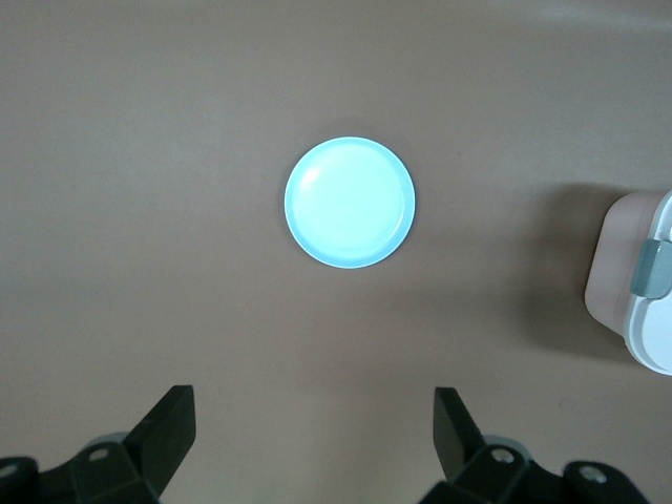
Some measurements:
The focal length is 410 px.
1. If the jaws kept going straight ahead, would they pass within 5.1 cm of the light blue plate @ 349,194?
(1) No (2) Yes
(1)
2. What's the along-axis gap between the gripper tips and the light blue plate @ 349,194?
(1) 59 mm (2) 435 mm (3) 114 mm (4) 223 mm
(2)
